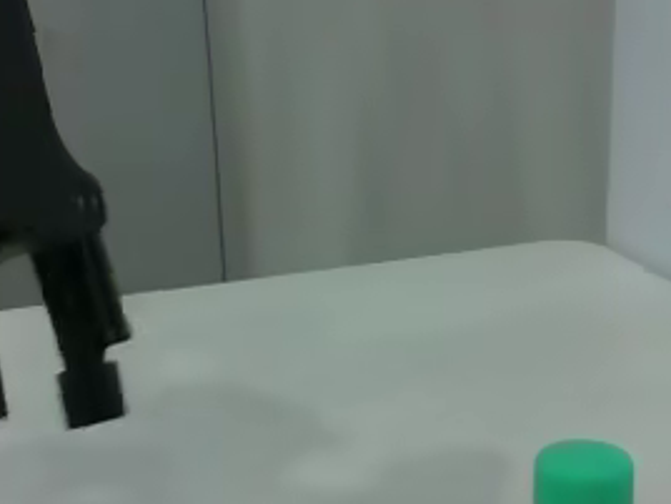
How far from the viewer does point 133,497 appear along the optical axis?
632 millimetres

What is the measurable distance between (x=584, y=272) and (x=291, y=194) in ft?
2.62

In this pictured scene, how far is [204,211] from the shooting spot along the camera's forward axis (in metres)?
2.03

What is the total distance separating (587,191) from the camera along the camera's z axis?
103.6 cm

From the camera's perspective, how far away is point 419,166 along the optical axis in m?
1.34

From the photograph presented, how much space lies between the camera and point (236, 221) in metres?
1.94

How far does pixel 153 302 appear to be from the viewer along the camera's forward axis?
2.879 ft

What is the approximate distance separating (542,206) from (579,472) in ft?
2.62

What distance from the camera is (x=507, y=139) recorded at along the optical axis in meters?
1.16

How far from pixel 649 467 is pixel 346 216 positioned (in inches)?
35.20

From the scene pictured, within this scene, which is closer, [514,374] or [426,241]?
[514,374]

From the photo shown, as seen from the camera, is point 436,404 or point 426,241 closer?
point 436,404

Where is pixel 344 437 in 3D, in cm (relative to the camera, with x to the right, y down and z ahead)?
(0.4, 8.5, 69.1)

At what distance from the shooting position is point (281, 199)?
174.4cm

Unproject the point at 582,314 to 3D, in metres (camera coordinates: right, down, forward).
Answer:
(0.139, 0.035, 0.851)

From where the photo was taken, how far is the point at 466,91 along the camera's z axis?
122.3cm

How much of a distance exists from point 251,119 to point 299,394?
110.7 cm

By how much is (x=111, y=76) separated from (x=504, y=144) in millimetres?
944

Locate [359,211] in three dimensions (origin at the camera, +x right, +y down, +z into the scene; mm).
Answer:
(24, -40, 1501)

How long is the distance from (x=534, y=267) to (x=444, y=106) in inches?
13.90
